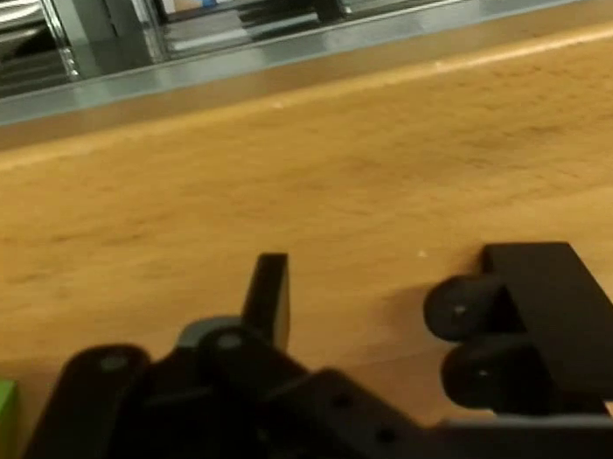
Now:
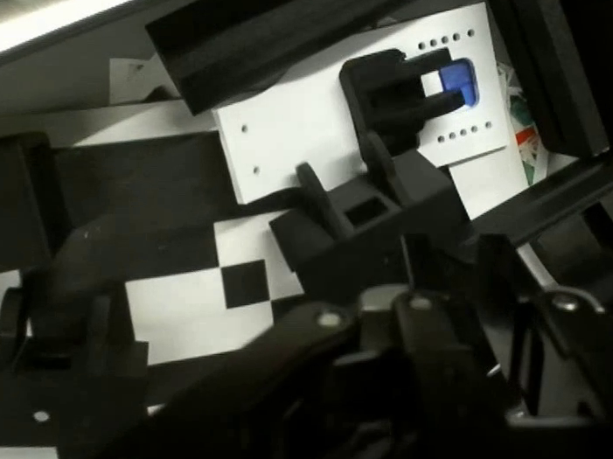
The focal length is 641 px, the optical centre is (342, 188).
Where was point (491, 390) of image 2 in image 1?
on the gripper
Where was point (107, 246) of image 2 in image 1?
out of view
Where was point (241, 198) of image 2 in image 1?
out of view
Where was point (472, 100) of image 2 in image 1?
out of view
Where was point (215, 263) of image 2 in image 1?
out of view
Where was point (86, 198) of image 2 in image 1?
out of view
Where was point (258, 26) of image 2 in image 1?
out of view
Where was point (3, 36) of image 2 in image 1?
out of view
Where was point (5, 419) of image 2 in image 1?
out of view
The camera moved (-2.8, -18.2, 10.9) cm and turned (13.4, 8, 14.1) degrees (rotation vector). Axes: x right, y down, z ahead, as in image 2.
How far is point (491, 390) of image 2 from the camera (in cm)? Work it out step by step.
Match in image 1: it moves with the camera, so can't triangulate
Estimated depth ≈ 9.4 cm
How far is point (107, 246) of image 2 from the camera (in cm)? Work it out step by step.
Match in image 1: out of view, so can't triangulate
Estimated depth ≈ 27.8 cm
